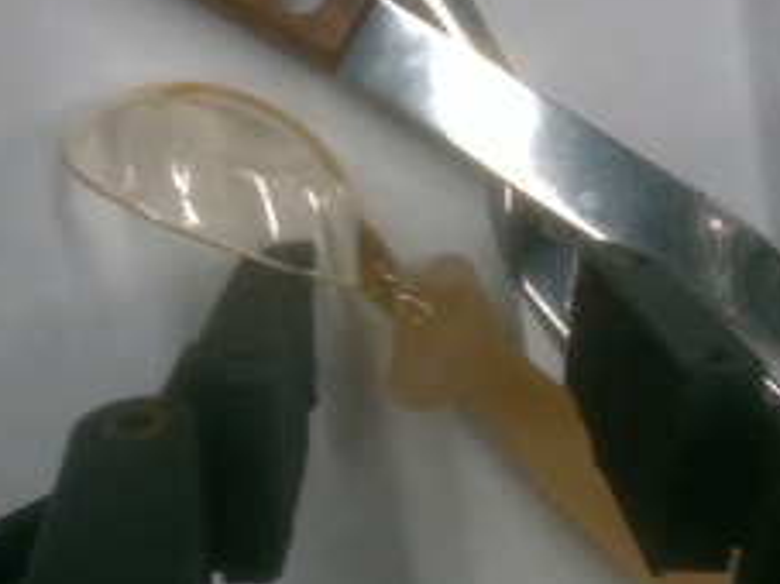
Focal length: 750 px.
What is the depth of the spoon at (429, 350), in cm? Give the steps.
Physical size ~ 2.1 cm
Edge pixels: (395, 397), (478, 283)
Apparent size = sqrt((478 - 395)**2 + (397 - 283)**2) = 141 px
Distance from the camera = focal length * physical size / apparent size = 750 * 2.1 / 141 = 11.2 cm
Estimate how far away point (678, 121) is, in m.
0.13
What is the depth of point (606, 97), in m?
0.12
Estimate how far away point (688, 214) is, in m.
0.12
